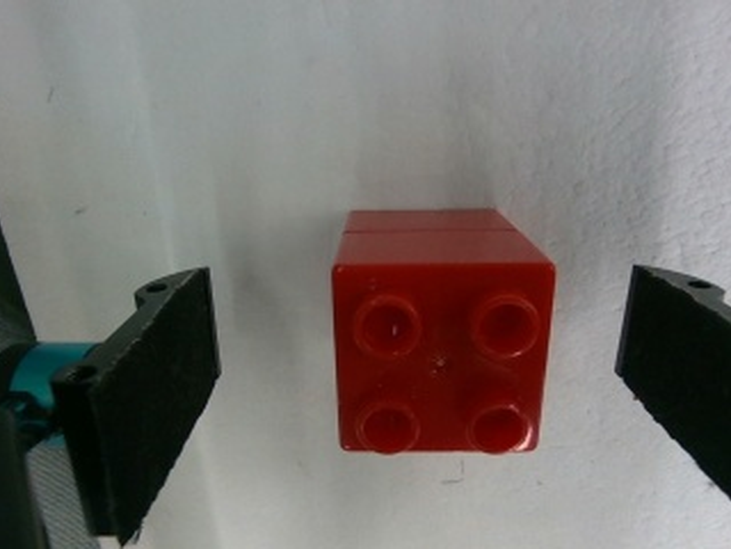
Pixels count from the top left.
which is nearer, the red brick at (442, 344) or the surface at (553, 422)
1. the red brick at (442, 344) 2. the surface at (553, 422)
1. the red brick at (442, 344)

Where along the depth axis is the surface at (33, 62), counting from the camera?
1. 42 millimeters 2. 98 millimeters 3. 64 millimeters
2. 98 millimeters

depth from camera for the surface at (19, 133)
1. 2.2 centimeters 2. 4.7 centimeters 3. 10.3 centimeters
3. 10.3 centimeters

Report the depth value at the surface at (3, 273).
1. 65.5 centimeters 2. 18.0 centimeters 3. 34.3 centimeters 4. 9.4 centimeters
2. 18.0 centimeters

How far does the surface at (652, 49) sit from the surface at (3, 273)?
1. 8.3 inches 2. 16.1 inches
1. 8.3 inches

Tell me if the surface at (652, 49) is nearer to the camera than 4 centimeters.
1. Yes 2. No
2. No

